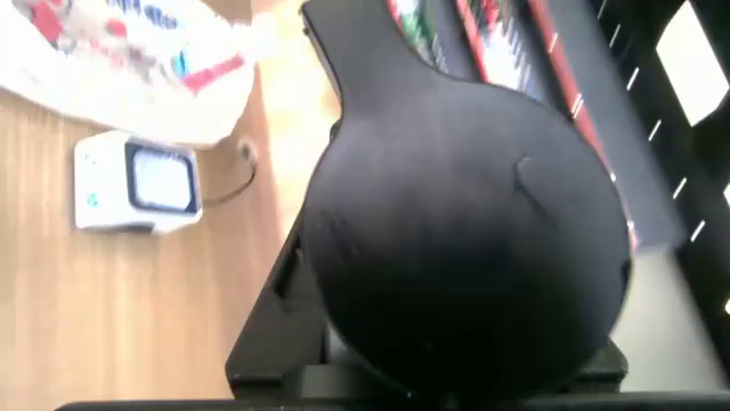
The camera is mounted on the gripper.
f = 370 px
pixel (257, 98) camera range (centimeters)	81.5
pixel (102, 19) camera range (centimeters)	47.6
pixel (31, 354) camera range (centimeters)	32.9
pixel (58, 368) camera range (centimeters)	34.4
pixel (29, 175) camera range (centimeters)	36.5
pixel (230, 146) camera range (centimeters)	67.3
